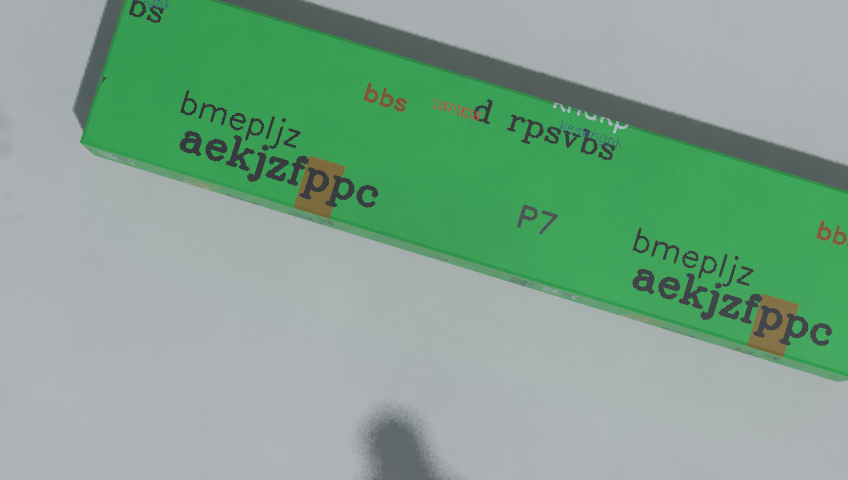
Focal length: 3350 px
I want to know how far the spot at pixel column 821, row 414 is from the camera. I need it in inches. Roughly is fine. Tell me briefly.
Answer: 35 inches.
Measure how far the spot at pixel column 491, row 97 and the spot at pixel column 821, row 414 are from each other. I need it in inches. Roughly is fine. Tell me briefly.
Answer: roughly 5 inches
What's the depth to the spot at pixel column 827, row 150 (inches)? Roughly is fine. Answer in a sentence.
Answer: It's about 36 inches away.
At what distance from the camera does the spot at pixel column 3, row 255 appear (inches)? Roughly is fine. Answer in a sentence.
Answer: The camera is 36 inches from the spot at pixel column 3, row 255.
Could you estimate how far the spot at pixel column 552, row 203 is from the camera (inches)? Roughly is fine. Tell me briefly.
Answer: 34 inches or so.
